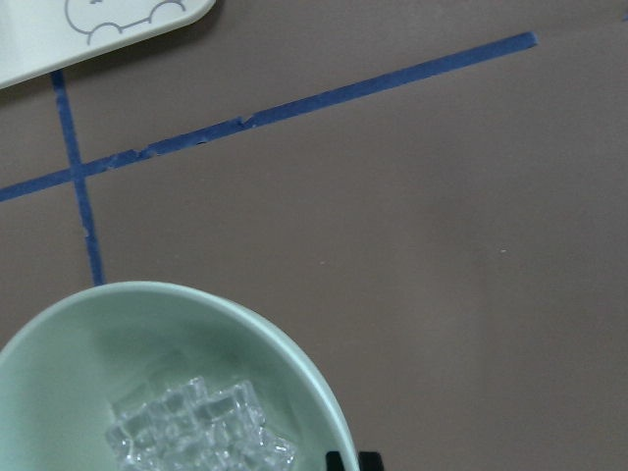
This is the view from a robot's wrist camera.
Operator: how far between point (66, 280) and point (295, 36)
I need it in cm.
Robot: Looks like 24.3 centimeters.
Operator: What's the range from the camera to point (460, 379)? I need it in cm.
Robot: Roughly 29.1 centimeters.
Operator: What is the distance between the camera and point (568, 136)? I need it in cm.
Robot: 28.0 centimeters.
